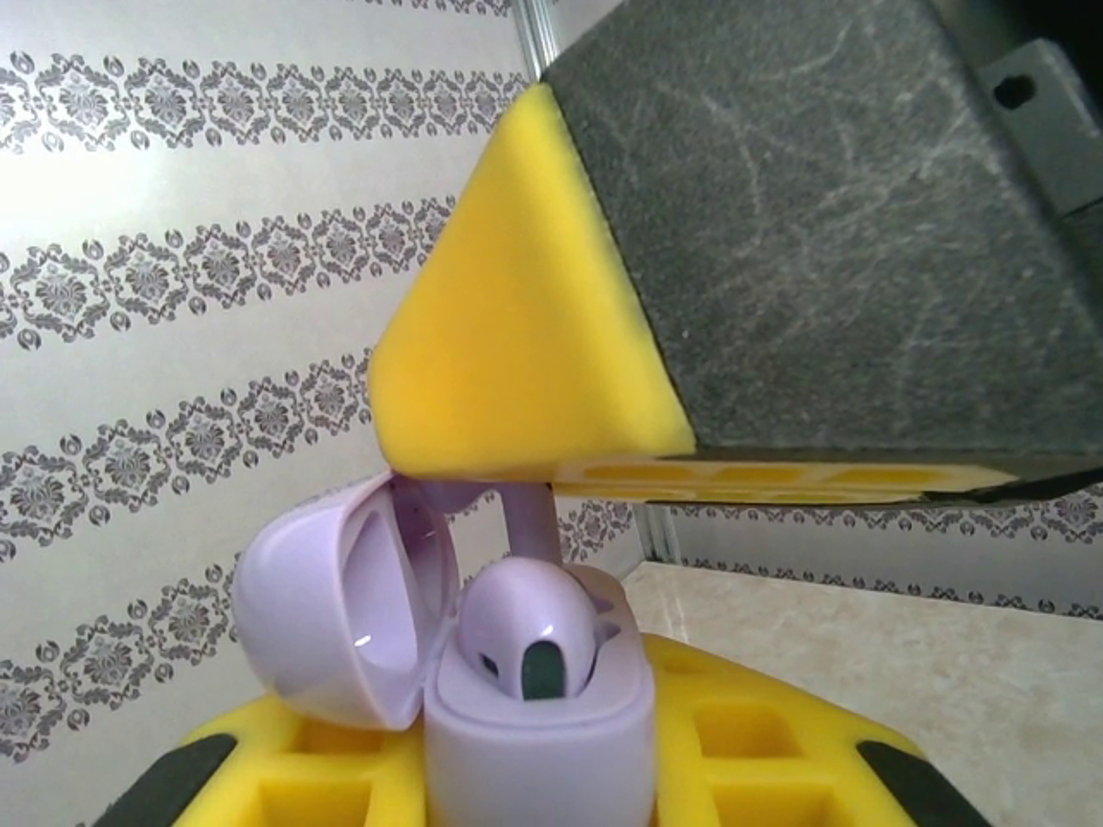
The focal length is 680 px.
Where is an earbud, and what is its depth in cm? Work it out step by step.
Pixel: (526, 612)
Endpoints: (528, 559), (528, 698)
Apparent span = 698 - 559 = 139 px
Physical span ≈ 1.3 cm
Distance from the camera = focal length · physical span / apparent span = 680 · 1.3 / 139 = 6.4 cm
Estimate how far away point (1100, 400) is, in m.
0.04
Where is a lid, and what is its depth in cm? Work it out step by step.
Pixel: (347, 586)
Endpoints: (321, 716), (368, 481)
Apparent span = √((368 - 321)² + (716 - 481)²) = 240 px
Physical span ≈ 2.2 cm
Distance from the camera = focal length · physical span / apparent span = 680 · 2.2 / 240 = 6.2 cm
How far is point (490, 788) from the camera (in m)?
0.05
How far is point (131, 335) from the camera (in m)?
0.52
